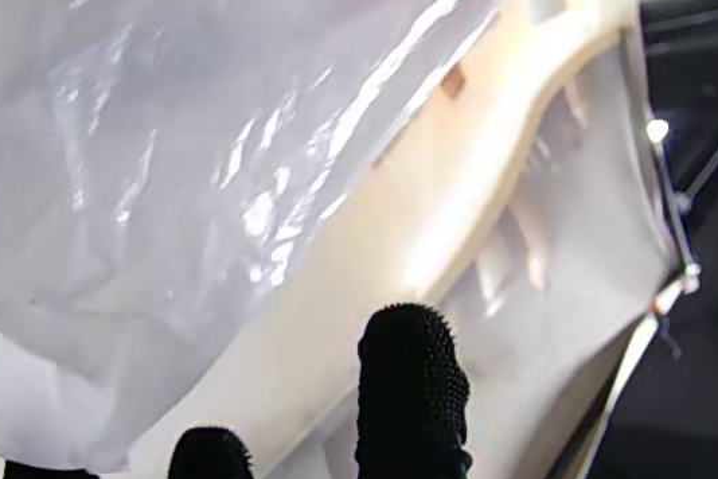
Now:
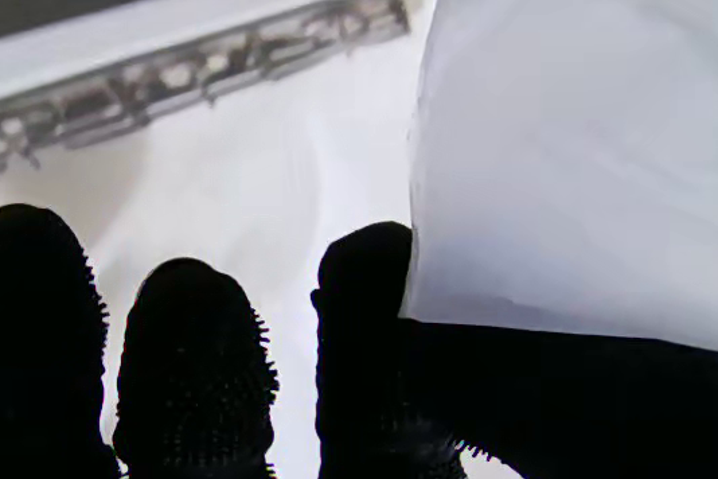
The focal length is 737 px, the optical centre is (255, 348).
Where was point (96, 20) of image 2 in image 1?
out of view
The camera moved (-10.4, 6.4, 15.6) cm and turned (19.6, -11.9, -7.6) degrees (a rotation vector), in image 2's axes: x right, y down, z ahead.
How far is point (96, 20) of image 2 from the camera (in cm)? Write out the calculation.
Match in image 1: out of view, so can't triangulate
Depth ≈ 45.4 cm
